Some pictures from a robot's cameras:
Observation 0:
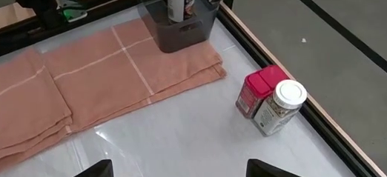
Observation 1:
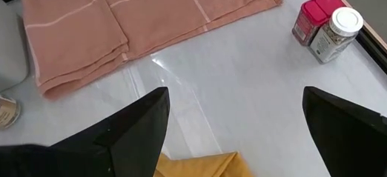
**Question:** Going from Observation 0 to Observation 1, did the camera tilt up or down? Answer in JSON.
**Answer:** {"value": "down"}

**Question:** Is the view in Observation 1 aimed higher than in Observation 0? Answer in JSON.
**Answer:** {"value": "no"}

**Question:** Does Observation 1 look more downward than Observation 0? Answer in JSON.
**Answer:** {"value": "yes"}

